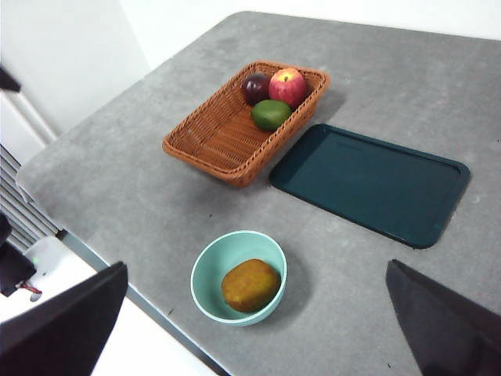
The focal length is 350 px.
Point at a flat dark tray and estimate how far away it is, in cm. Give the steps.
Location: (370, 182)
Edges: (294, 144), (453, 212)
Size in the image = sqrt((453 - 294)^2 + (212 - 144)^2) = 173 px
Physical size ≈ 26.8 cm
Depth = focal length * physical size / size in the image = 350 * 26.8 / 173 = 54.2 cm
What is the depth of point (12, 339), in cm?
7.5
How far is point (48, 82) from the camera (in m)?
1.36
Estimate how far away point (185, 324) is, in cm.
45.7
